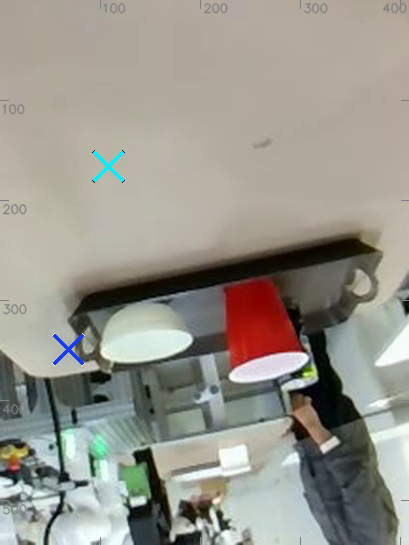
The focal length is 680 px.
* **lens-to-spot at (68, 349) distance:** 40.5 inches
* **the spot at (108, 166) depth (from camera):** 22.8 inches
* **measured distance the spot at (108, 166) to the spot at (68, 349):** 20.2 inches
